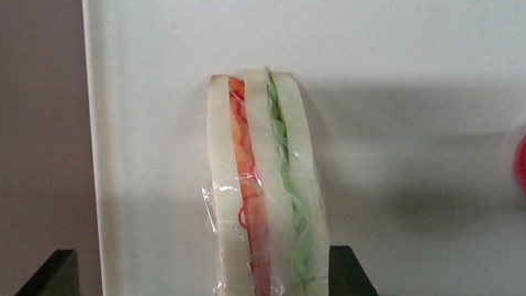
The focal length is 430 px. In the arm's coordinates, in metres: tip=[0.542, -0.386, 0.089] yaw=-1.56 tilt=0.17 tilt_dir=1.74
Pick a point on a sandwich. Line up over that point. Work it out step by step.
Sandwich: pixel (261, 203)
Going straight down, the gripper lands at: (211, 211)
Gap right in the image ≈ 0.021 m
Gap up in the image ≈ 0.004 m
Image right, in the arm's axes = (cos(yaw), sin(yaw)) = (cos(-1.56), sin(-1.56)) = (0.011, -1.000)
Image up, in the arm's axes = (-sin(yaw), cos(yaw)) = (1.000, 0.011)
Move = gap right * image right + gap up * image up = 0.021 * (0.011, -1.000) + 0.004 * (1.000, 0.011) = (0.004, -0.021) m
Target = tip + move = (0.542, -0.386) + (0.004, -0.021) = (0.546, -0.407) m
Length of the move = sqrt(0.004^2 + (-0.021)^2) = 0.021 m
Already lined up (within 0.02 m)? 0.021 >= 0.02, so no
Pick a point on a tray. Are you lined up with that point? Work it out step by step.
Tray: pixel (405, 25)
Going straight down, the gripper lands at: (211, 211)
Gap right in the image ≈ 0.090 m
Gap up in the image ≈ 0.076 m
Image right, in the arm's axes = (cos(yaw), sin(yaw)) = (cos(-1.56), sin(-1.56)) = (0.011, -1.000)
Image up, in the arm's axes = (-sin(yaw), cos(yaw)) = (1.000, 0.011)
Move = gap right * image right + gap up * image up = 0.090 * (0.011, -1.000) + 0.076 * (1.000, 0.011) = (0.077, -0.089) m
Target = tip + move = (0.542, -0.386) + (0.077, -0.089) = (0.619, -0.475) m
Length of the move = sqrt(0.077^2 + (-0.089)^2) = 0.118 m
Lined up (within 0.02 m)? 0.118 >= 0.02, so no
